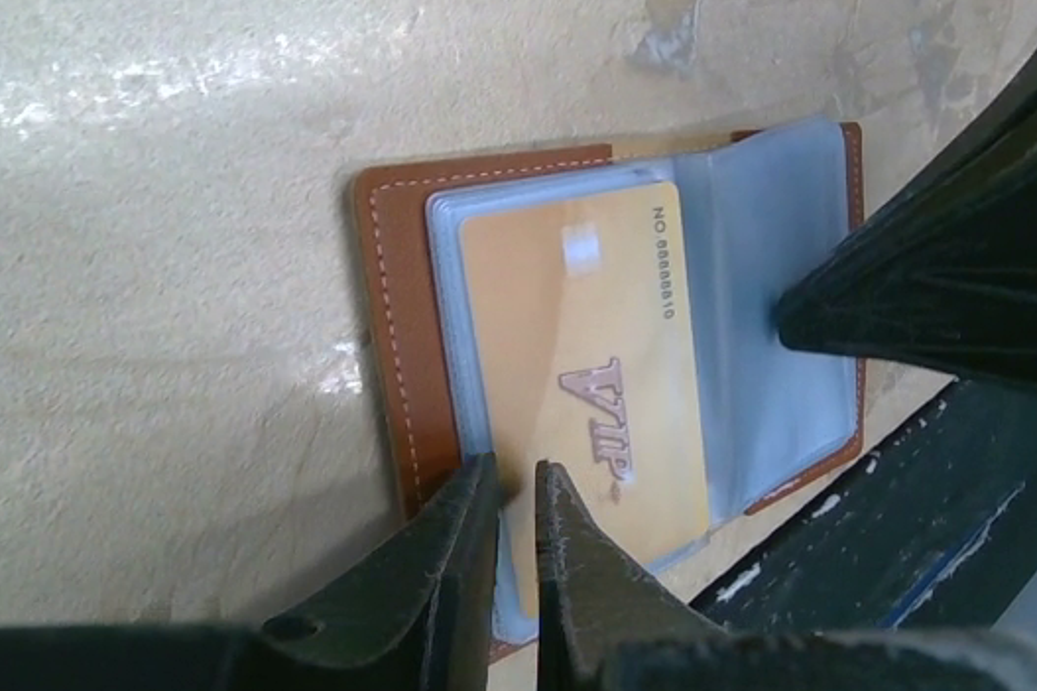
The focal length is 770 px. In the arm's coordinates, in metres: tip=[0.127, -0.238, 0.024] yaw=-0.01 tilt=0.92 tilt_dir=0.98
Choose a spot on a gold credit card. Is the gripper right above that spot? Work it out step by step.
Gold credit card: at (579, 278)
Where the gripper would land: (509, 473)
Offset right in the image ≈ 0.016 m
Offset up in the image ≈ 0.038 m
Image right, in the arm's axes = (cos(yaw), sin(yaw)) = (cos(-0.01), sin(-0.01)) = (1.000, -0.010)
Image up, in the arm's axes = (-sin(yaw), cos(yaw)) = (0.010, 1.000)
Move = offset right × image right + offset up × image up = 0.016 × (1.000, -0.010) + 0.038 × (0.010, 1.000) = (0.016, 0.038) m
Goal = tip + move = (0.127, -0.238) + (0.016, 0.038) = (0.143, -0.200) m
Length of the move = √(0.016² + 0.038²) = 0.041 m
Lined up (within 0.02 m)? 0.041 ≥ 0.02, so no
